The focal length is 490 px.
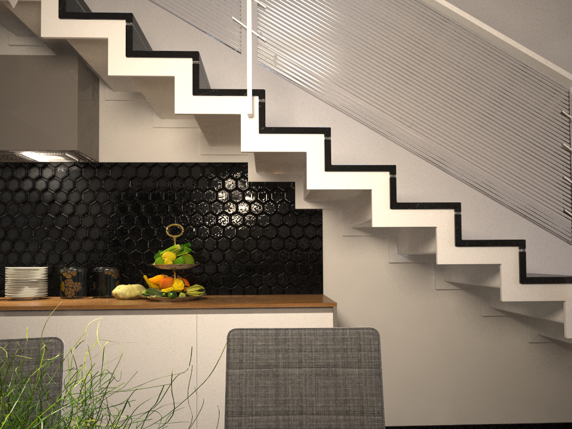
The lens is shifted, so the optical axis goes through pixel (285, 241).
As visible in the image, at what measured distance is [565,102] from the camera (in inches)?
87.5

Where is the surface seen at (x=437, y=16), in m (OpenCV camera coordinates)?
(0.68, -1.01, 2.21)

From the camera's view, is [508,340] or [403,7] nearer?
[403,7]

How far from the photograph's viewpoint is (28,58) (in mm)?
2717

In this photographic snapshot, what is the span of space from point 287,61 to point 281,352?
1361 millimetres

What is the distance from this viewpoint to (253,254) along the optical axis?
3071 mm

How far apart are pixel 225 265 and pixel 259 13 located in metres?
1.47

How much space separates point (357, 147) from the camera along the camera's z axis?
3138 mm

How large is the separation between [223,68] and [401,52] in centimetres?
132

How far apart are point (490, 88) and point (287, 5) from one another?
974 millimetres

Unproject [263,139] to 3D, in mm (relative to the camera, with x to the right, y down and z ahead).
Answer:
(-101, -458, 2215)

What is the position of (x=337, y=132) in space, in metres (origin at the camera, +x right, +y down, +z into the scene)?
(0.32, -0.69, 3.14)

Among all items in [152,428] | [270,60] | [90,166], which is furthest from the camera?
[90,166]

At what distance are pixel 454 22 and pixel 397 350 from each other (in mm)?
2138

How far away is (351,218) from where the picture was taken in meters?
3.07

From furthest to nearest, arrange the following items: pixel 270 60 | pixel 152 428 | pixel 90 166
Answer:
pixel 90 166
pixel 152 428
pixel 270 60

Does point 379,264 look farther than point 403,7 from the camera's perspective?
Yes

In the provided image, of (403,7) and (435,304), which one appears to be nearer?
(403,7)

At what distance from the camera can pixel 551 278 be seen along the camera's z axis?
224 centimetres

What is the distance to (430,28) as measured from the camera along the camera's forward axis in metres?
2.21

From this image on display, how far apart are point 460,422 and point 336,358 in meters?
2.14

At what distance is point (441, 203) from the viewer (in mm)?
2228

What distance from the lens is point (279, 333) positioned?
1.39 m
